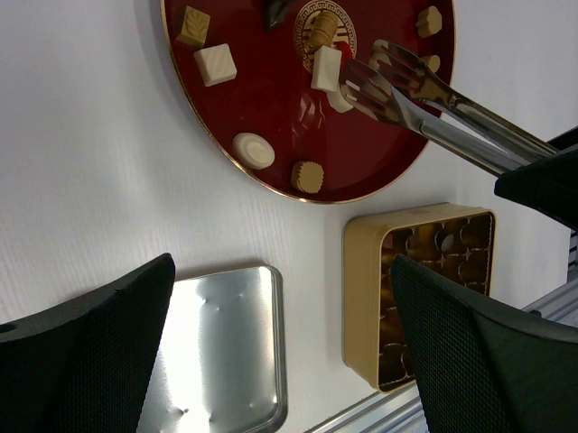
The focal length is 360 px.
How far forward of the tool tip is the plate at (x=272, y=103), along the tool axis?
around 0.196m
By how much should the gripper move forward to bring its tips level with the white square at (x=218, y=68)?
around 0.182m
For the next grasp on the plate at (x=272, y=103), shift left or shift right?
left
